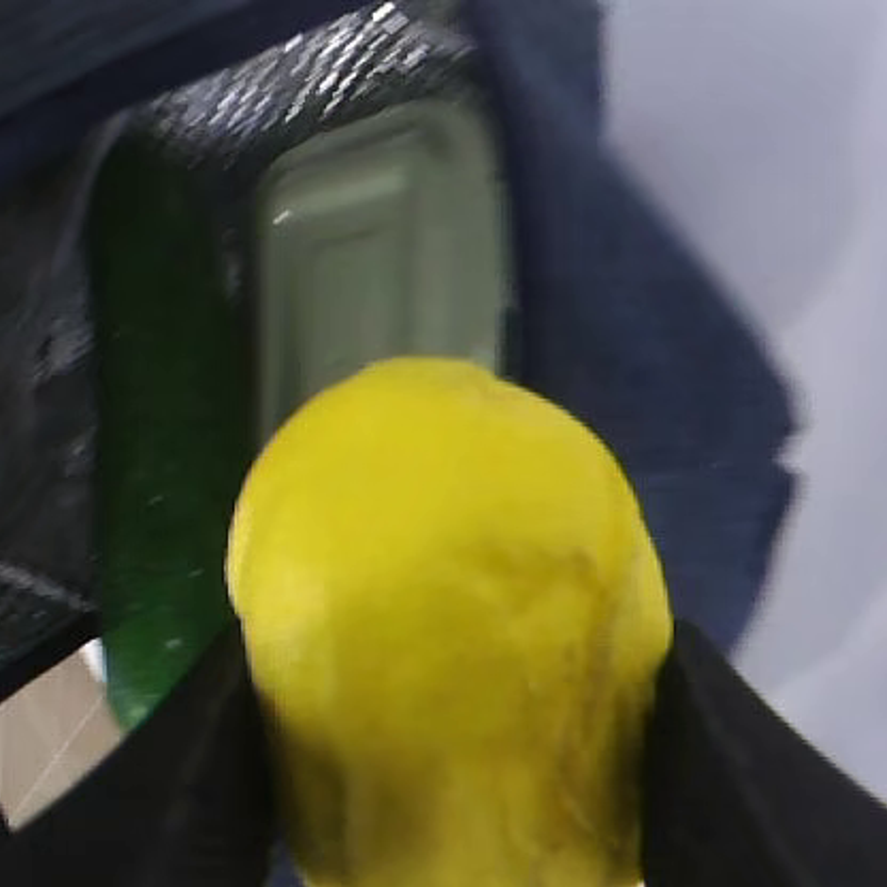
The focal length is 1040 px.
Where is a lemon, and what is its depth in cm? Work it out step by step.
Location: (448, 581)
Opposite edges: (261, 699), (668, 605)
Span in the image = sqrt((668 - 261)^2 + (699 - 605)^2) = 418 px
Actual span: about 4.3 cm
Distance = focal length * actual span / span in the image = 1040 * 4.3 / 418 = 10.7 cm
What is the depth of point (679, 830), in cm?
9.8
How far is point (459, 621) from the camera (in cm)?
10.0
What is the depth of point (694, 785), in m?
0.093
